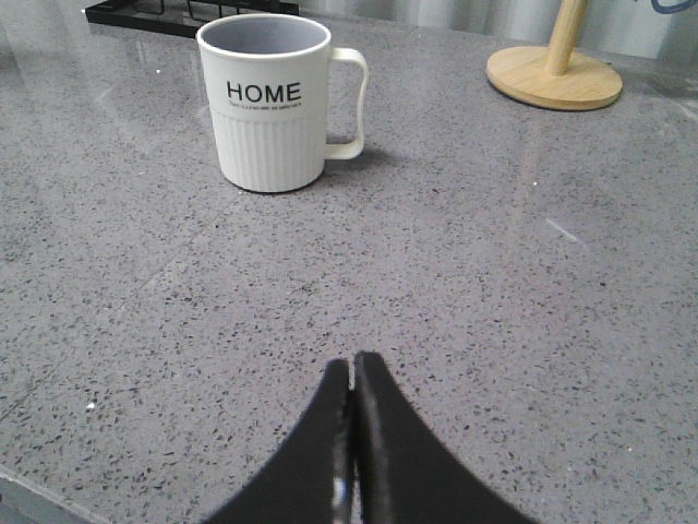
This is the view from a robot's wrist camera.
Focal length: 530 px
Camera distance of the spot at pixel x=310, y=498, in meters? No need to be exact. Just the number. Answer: 0.07
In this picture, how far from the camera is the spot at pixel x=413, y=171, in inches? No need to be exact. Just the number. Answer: 15
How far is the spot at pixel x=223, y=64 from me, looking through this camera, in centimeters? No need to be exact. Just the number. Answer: 30
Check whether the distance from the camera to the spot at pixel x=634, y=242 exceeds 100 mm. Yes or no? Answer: yes
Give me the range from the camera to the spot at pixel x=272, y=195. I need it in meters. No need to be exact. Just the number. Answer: 0.36
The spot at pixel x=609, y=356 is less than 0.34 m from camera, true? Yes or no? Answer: yes
